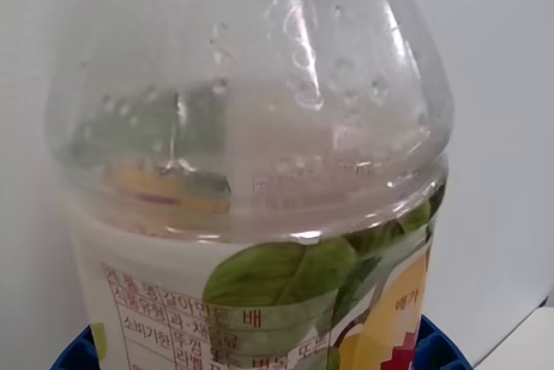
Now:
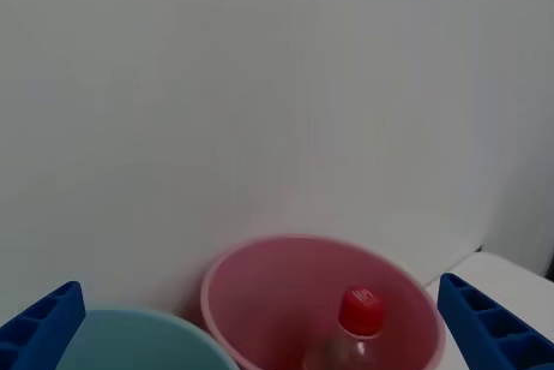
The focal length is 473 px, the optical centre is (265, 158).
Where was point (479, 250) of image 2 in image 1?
[542, 305]
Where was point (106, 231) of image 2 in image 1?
out of view
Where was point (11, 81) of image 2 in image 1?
out of view
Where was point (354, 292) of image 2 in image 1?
out of view
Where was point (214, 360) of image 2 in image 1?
out of view
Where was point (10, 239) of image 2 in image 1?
out of view
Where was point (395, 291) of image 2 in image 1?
out of view
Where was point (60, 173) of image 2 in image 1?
out of view
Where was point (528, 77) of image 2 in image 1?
out of view
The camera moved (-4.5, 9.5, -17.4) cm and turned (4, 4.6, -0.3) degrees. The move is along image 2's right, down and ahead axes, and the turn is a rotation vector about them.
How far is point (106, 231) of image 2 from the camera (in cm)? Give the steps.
Same point in image 1: out of view, so can't triangulate
Estimated depth ≈ 29.2 cm
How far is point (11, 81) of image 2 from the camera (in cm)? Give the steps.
Same point in image 1: out of view, so can't triangulate
Estimated depth ≈ 22.6 cm
